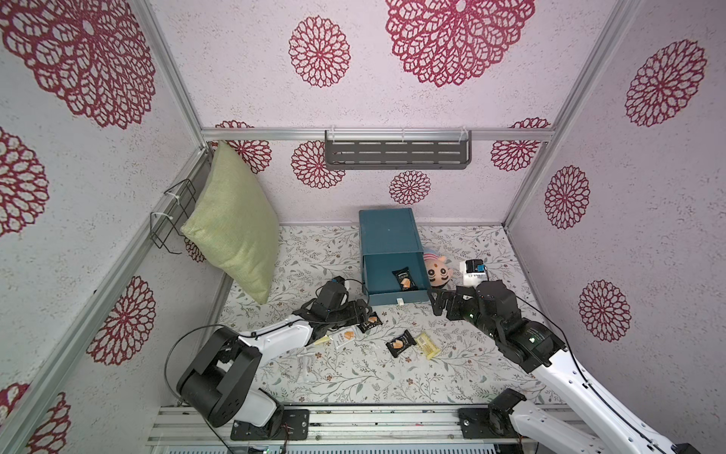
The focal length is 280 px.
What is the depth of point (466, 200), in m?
1.200
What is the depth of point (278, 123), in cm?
94.2
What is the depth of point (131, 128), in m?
0.684
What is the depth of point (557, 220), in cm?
98.6
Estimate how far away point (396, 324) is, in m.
0.945
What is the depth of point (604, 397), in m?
0.441
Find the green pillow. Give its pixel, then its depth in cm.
(242, 241), 85.8 cm
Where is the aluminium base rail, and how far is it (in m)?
(427, 423), 0.772 m
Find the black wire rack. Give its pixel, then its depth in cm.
(166, 227), 77.0 cm
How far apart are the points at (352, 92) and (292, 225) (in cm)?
59.7
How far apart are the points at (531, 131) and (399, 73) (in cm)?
50.5
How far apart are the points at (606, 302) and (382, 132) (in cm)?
83.1
